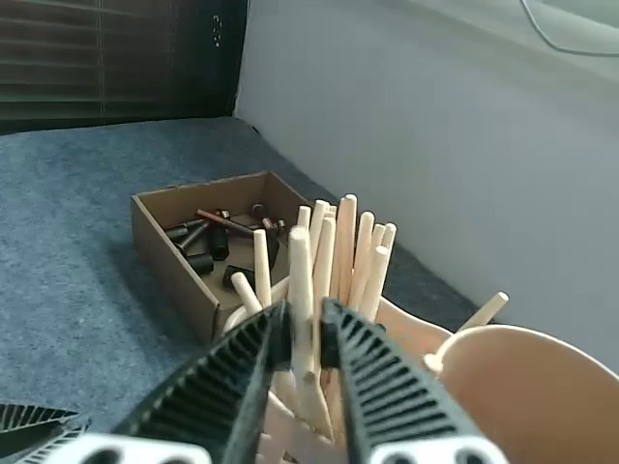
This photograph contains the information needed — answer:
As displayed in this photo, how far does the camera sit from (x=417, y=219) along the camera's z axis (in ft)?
2.063

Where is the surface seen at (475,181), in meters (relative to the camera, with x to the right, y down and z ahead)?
(0.193, -0.064, 0.543)

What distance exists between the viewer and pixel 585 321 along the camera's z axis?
48.3 centimetres

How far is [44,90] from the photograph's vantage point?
2.187ft

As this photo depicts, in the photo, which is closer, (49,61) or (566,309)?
(566,309)

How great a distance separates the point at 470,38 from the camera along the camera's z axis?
50.0cm

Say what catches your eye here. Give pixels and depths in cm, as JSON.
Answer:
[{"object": "pale wall", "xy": [435, 127], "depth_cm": 56.5}]

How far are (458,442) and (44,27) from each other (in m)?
0.754

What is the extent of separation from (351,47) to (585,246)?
0.410m

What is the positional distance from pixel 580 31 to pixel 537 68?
0.052 meters

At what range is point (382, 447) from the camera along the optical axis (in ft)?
0.256

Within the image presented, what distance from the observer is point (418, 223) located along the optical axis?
2.063 ft

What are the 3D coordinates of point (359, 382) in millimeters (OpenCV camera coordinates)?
(9, 33, 95)

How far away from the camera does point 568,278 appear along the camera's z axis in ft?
1.594

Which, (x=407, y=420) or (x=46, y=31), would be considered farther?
(x=46, y=31)

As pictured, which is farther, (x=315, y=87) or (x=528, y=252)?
(x=315, y=87)

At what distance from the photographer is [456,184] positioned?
0.564 meters

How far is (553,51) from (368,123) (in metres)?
0.273
